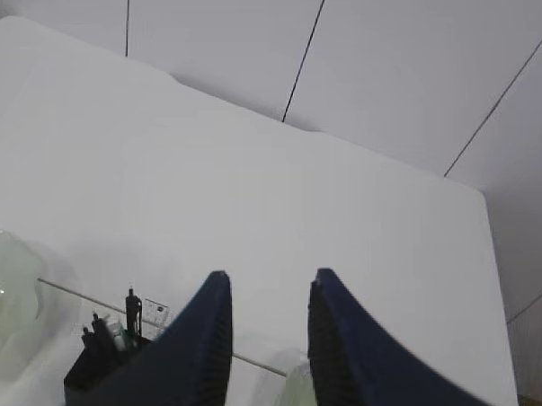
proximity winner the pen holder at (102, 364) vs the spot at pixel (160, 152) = the pen holder at (102, 364)
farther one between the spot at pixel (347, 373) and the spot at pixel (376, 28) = the spot at pixel (376, 28)
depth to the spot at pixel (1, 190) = 690 millimetres
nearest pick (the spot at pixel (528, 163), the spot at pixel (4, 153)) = the spot at pixel (4, 153)
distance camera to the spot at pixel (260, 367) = 596 millimetres
